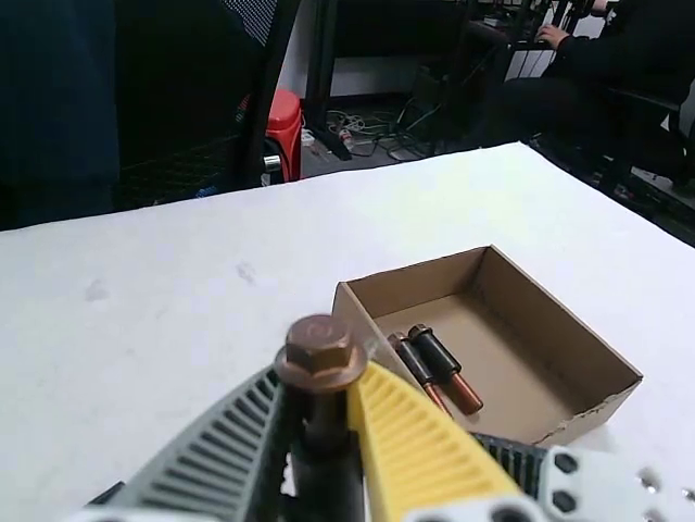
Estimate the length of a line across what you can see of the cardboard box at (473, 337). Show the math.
True span ≈ 16.3 cm
Edges: (396, 271), (585, 432)
Span in the image = √((585 - 396)² + (432 - 271)²) = 248 px
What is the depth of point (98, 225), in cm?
44.3
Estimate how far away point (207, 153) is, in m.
0.775
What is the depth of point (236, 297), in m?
0.389
